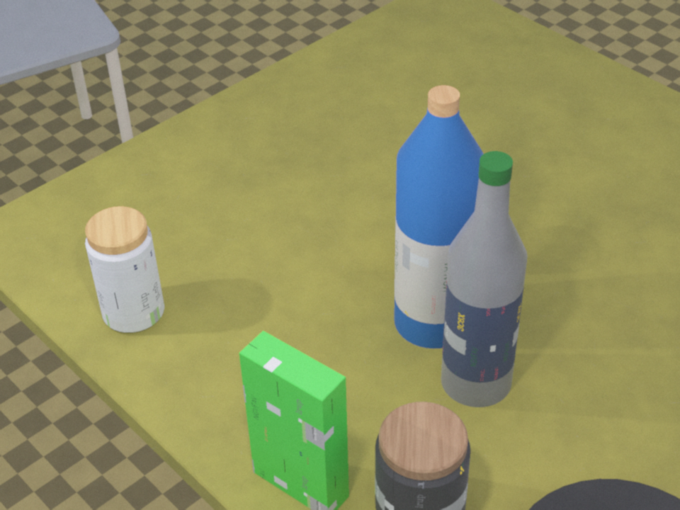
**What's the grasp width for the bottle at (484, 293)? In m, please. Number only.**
0.073

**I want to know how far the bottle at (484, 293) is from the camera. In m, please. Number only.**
1.096

